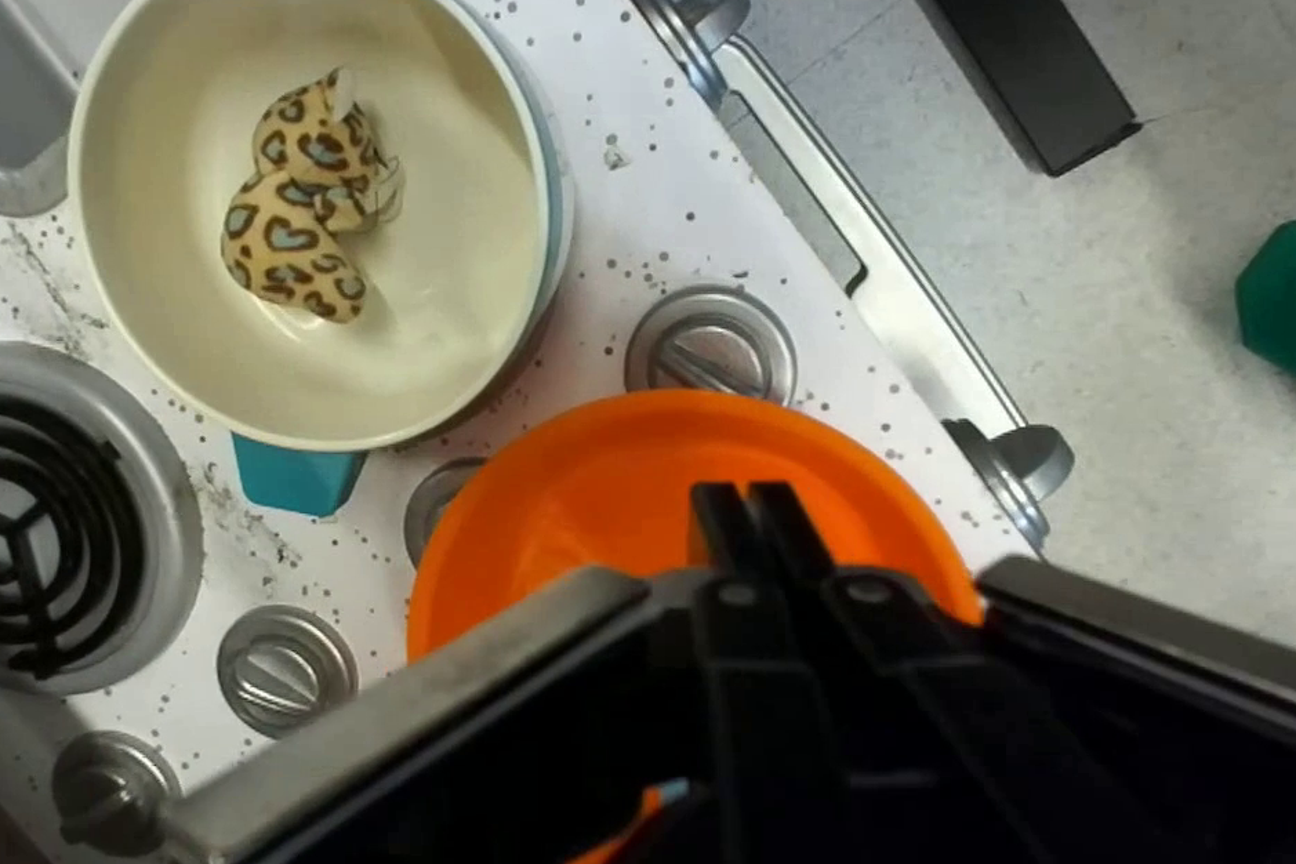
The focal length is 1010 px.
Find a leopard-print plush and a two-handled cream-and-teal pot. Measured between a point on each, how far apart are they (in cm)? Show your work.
Leopard-print plush: pixel (304, 207), depth ≈ 27.3 cm
Two-handled cream-and-teal pot: pixel (434, 312), depth ≈ 30.8 cm
Gap in the image plane ≈ 3.8 cm
Depth gap = 30.8 - 27.3 = 3.5 cm
Total distance = √(gap in the image plane² + depth gap²) = √(3.8² + 3.5²) = 5.2 cm
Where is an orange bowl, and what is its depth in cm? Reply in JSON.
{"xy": [561, 516], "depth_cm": 32.7}
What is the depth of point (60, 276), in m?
0.36
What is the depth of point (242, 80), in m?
0.28
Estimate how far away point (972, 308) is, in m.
0.86
